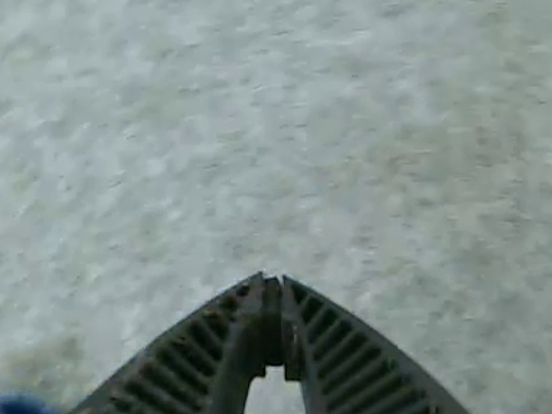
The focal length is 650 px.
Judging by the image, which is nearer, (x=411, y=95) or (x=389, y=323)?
(x=389, y=323)

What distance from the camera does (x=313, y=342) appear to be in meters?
0.115

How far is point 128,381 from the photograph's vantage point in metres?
0.101

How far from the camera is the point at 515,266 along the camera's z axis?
24.1cm

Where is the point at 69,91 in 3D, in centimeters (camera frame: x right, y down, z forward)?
(-8.3, -4.6, 26.9)

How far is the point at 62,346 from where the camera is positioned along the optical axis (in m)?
0.239

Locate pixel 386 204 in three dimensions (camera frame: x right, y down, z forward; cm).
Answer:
(4.3, -0.1, 25.0)

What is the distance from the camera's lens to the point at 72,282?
246 millimetres

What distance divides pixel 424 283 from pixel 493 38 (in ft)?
0.356

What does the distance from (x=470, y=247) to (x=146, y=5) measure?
0.166 m

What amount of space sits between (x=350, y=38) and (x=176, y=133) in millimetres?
82

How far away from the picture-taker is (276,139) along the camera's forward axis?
26.0 centimetres

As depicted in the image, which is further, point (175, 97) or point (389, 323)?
point (175, 97)

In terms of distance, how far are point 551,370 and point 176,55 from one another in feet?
0.620

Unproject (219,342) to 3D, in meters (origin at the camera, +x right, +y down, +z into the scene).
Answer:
(-0.010, 0.024, 0.114)

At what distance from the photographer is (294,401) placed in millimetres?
229

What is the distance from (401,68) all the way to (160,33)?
0.100m

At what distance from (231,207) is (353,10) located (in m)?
0.099

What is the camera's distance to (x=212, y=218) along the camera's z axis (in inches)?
9.88

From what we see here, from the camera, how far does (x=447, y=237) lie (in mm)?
245

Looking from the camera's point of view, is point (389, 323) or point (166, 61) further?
point (166, 61)
